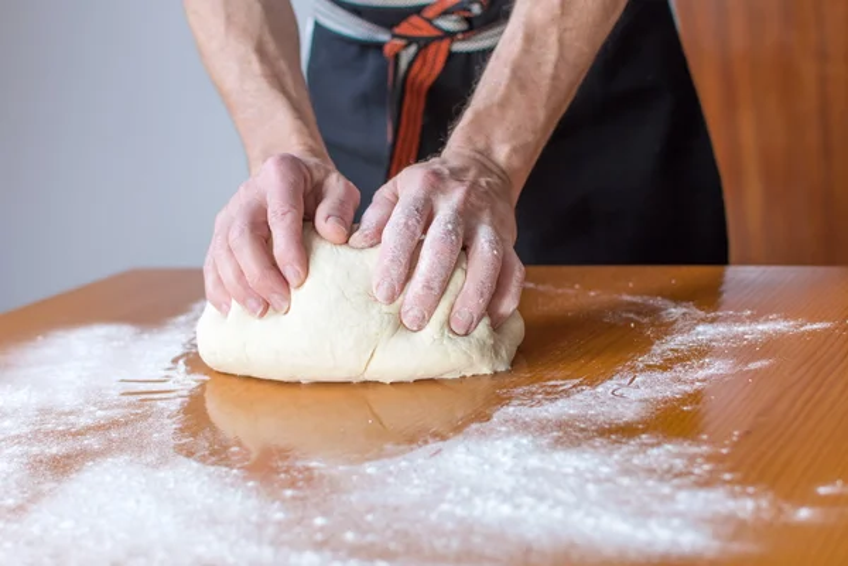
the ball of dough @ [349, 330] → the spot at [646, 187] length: 0.64 m
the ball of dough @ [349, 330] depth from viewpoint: 1.28 m
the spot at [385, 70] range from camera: 1.75 m
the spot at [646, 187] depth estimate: 1.80 m
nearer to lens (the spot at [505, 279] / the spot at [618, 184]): the spot at [505, 279]
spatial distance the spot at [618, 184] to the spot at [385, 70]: 0.31 m
